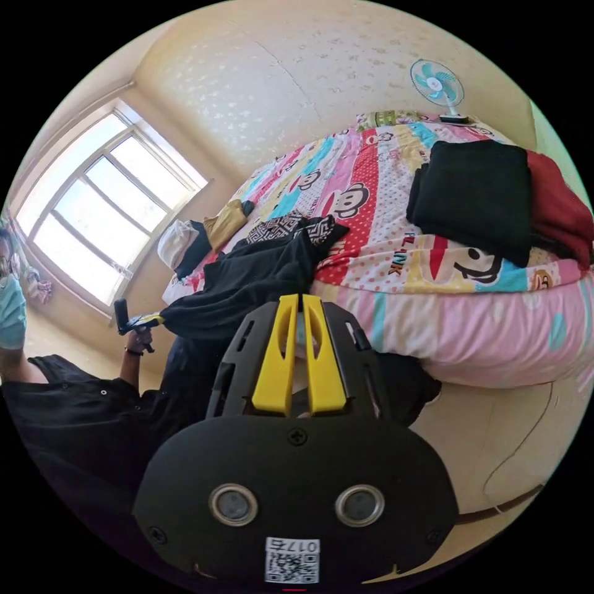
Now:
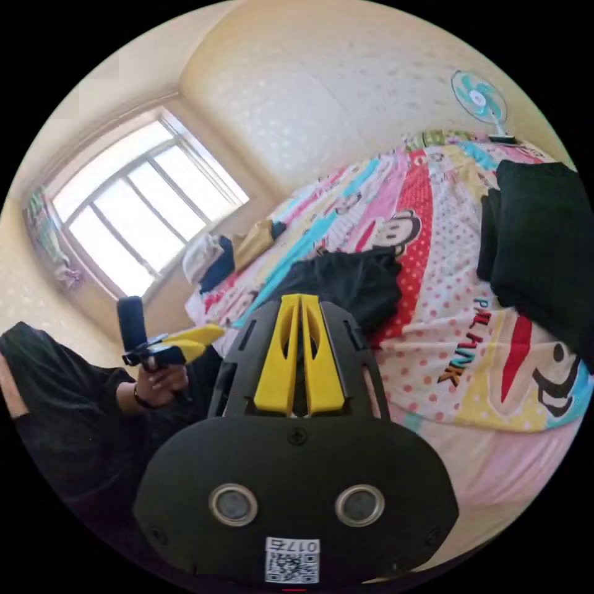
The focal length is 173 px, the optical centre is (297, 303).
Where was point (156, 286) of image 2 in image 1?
[128, 282]
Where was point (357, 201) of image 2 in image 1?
[317, 178]
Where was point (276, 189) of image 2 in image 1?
[234, 170]
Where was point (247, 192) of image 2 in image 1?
[205, 176]
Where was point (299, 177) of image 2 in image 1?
[256, 157]
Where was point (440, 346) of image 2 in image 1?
[384, 254]
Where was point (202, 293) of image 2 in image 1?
[181, 279]
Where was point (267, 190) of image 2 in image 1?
[225, 172]
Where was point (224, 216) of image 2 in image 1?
[184, 203]
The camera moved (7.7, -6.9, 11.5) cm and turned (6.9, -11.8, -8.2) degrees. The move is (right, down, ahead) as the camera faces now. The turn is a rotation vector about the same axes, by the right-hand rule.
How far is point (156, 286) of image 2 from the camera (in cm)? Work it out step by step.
Match in image 1: (128, 282)
Lens distortion: too large to triangulate
Depth ≈ 132.0 cm
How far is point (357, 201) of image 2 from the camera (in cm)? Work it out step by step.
Match in image 1: (317, 178)
Lens distortion: too large to triangulate
Depth ≈ 57.1 cm
